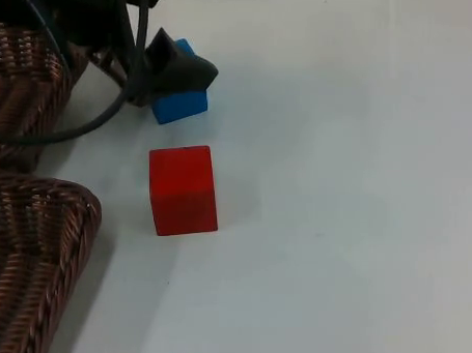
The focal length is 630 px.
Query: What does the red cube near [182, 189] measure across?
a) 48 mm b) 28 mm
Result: a
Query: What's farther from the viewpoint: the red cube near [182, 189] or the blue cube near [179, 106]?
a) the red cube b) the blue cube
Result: b
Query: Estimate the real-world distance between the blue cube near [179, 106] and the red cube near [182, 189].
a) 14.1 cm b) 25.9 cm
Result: a
